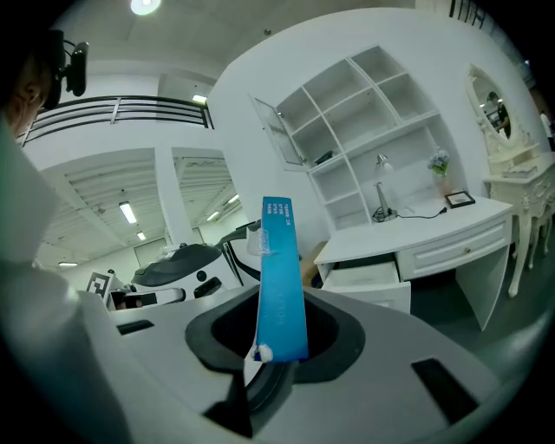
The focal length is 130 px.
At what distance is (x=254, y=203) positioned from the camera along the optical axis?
168.1 centimetres

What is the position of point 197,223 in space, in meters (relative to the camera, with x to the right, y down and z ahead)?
(-3.706, 0.105, 5.638)

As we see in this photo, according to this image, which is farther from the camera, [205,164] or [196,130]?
[205,164]

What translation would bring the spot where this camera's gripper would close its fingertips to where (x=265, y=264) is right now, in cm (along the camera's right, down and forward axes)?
(0.0, -2.2, -1.7)

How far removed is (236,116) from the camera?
153.1cm

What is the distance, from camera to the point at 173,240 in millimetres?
1168

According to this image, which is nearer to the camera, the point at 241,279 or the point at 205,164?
the point at 241,279

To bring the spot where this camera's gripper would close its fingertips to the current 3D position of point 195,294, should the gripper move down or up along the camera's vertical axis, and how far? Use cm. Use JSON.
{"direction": "down", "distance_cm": 28.1}

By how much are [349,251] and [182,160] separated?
238.3 centimetres

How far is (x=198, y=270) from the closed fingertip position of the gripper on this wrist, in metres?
0.61

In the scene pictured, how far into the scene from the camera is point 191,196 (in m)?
3.56

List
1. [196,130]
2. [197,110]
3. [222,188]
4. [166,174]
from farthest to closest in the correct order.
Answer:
[222,188] → [197,110] → [196,130] → [166,174]

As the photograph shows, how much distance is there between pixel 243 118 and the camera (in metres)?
1.47

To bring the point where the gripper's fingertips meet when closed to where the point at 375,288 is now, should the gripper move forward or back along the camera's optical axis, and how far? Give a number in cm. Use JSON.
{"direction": "forward", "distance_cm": 20.2}

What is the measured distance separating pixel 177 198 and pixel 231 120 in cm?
137.4

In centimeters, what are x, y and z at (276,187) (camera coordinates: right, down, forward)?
(0.5, -37.0, 142.2)

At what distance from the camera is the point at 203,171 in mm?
2609

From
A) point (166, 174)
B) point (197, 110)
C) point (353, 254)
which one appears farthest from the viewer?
point (197, 110)

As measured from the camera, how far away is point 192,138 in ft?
5.03

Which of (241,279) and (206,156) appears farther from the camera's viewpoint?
(206,156)

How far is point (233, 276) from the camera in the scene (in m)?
0.77

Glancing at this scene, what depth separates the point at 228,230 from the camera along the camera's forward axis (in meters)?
5.82

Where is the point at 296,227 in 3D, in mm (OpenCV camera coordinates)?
(218, 71, 1385)

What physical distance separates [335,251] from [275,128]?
0.84 meters

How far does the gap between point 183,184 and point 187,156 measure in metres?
1.41

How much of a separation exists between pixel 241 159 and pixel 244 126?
0.45 m

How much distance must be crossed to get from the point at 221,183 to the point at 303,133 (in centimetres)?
329.5
